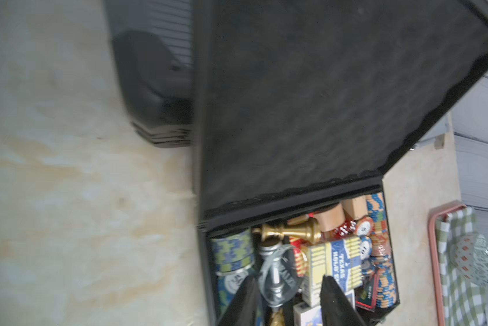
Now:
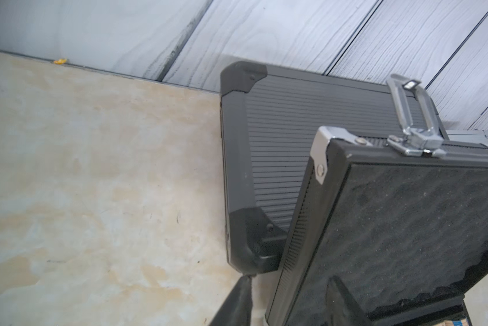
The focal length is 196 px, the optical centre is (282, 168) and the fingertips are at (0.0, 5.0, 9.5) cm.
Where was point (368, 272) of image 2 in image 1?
[299, 135]
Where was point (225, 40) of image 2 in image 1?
out of view
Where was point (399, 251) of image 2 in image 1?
[330, 110]
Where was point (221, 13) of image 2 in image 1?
out of view
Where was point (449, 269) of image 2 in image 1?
[376, 151]
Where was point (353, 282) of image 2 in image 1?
[284, 147]
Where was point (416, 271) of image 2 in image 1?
[347, 147]
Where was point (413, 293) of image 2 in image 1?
[343, 173]
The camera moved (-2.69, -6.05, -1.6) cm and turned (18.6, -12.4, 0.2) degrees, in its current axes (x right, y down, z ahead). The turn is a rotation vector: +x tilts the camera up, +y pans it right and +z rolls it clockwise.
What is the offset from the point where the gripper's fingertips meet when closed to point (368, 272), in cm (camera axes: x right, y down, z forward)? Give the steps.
Match in image 1: (299, 135)
Lens distortion: small, but non-square pixels can throw off triangulation
Depth ≈ 16.3 cm
Right of the camera ≈ 7.2 cm
Down from the camera ≈ 8.1 cm
Offset = (right, down, depth) − fingertips = (7.2, 8.1, 16.3) − (0.0, 5.0, 9.5) = (7.2, 3.1, 6.8) cm
Between the fingers? no
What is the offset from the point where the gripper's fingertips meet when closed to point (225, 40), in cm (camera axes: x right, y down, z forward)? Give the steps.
Match in image 1: out of view, so can't triangulate
Depth ≈ 24.6 cm
Right of the camera ≈ -7.2 cm
Down from the camera ≈ -15.0 cm
Offset = (right, down, depth) − fingertips = (-7.2, -15.0, 24.6) − (0.0, 5.0, 9.5) = (-7.2, -20.0, 15.1) cm
Between the fingers? no
